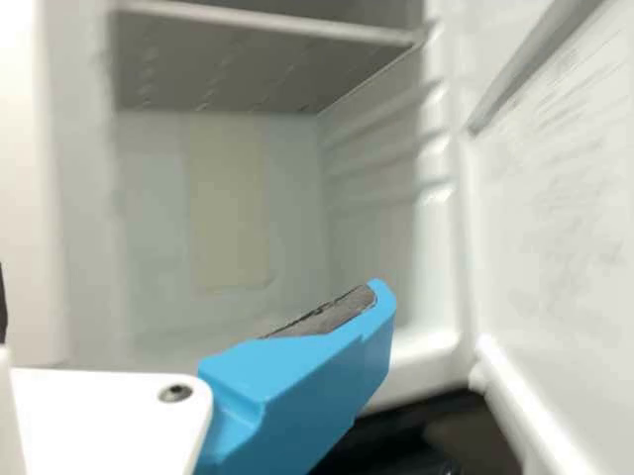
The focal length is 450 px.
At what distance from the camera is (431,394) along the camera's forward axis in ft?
1.223

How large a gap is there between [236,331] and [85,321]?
292 millimetres

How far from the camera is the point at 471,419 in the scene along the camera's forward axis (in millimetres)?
367

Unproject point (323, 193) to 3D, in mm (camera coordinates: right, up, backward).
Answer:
(9, 59, -603)

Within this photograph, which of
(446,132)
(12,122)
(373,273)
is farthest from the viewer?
(373,273)

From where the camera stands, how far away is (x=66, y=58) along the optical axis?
276 millimetres

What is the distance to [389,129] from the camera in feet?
1.494

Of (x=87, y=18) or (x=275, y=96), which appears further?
(x=275, y=96)

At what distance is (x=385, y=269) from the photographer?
48.5 cm

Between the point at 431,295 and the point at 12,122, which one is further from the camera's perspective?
the point at 431,295

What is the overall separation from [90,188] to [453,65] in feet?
0.958

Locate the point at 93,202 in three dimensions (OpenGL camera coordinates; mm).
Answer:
(-137, 21, -276)

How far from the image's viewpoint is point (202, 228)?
55.8 centimetres

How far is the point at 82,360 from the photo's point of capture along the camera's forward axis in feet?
0.892

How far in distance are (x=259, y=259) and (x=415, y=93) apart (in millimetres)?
289

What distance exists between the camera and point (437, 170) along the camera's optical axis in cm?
39.4

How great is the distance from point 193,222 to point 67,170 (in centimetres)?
28.2

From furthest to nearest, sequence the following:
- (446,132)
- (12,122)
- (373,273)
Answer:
1. (373,273)
2. (446,132)
3. (12,122)

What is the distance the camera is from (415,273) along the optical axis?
0.438 metres

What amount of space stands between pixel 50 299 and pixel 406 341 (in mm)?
287

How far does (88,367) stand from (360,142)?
356 millimetres

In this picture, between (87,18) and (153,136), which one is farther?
(153,136)

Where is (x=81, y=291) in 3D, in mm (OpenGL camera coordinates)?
(-142, -33, -271)
